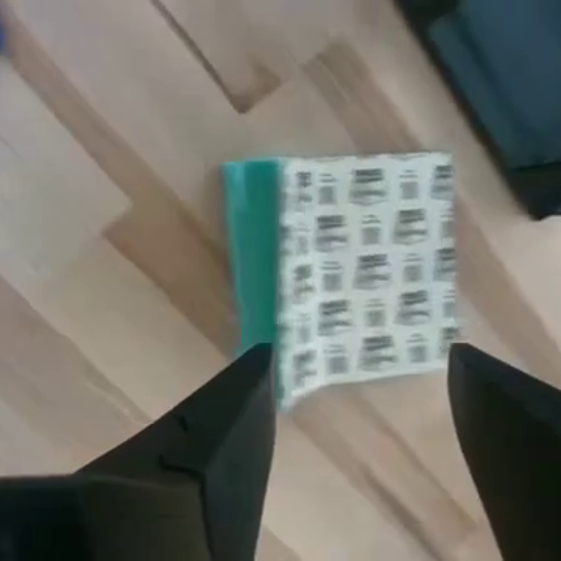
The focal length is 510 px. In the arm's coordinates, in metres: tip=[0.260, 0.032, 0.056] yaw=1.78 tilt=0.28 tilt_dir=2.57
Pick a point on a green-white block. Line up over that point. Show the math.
Green-white block: at (352, 257)
Where the gripper would land: (315, 300)
Gap right in the image: about 0.014 m
Gap up in the image: about 0.013 m
Image right, in the arm's axes = (cos(yaw), sin(yaw)) = (cos(1.78), sin(1.78)) = (-0.208, 0.978)
Image up, in the arm's axes = (-sin(yaw), cos(yaw)) = (-0.978, -0.208)
Move = gap right * image right + gap up * image up = 0.014 * (-0.208, 0.978) + 0.013 * (-0.978, -0.208) = (-0.016, 0.011) m
New position = tip + move = (0.260, 0.032) + (-0.016, 0.011) = (0.244, 0.043) m
Length of the move = sqrt((-0.016)^2 + 0.011^2) = 0.019 m
Lined up to begin with (within 0.02 m)? 0.019 < 0.02, so yes
